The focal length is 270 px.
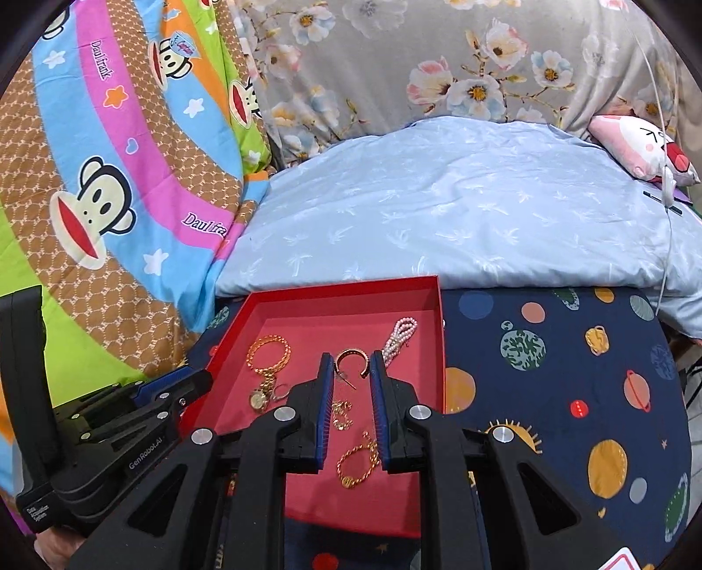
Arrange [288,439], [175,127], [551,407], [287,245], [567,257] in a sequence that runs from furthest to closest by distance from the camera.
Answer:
[175,127]
[287,245]
[567,257]
[551,407]
[288,439]

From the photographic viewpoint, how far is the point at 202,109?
0.540 metres

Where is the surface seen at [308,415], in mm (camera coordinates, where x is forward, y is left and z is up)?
(78, 14, -38)

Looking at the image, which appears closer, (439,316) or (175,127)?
(439,316)

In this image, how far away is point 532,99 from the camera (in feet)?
2.022

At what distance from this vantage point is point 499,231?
33.5 centimetres

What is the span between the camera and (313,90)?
0.805m

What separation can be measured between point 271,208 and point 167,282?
31.1cm

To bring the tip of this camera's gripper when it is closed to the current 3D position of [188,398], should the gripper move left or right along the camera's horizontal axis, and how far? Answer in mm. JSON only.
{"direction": "left", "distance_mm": 109}

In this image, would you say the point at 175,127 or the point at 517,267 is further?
the point at 175,127

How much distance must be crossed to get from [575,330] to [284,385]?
1.089 feet

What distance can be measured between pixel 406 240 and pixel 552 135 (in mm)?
853

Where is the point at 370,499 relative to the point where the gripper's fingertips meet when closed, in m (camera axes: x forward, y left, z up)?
(0.040, -0.013, -0.124)

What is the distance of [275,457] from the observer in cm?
5.8

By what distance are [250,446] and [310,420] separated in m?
0.021

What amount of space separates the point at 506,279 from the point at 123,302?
0.563m

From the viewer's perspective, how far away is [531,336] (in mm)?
240

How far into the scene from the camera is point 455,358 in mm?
252

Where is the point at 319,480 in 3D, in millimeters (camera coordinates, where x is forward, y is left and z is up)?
(191, 28, -157)

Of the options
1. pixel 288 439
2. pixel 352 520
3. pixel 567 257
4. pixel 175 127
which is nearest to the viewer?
pixel 288 439

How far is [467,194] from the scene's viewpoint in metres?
0.440

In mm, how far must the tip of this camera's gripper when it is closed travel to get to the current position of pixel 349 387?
142

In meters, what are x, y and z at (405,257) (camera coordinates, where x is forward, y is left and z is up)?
(0.342, -0.068, 0.049)

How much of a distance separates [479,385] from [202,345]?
383 mm

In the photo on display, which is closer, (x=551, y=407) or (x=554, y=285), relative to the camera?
(x=551, y=407)

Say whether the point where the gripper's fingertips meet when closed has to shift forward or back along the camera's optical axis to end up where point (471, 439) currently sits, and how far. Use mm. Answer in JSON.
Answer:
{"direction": "back", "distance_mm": 63}

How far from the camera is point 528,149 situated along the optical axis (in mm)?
603
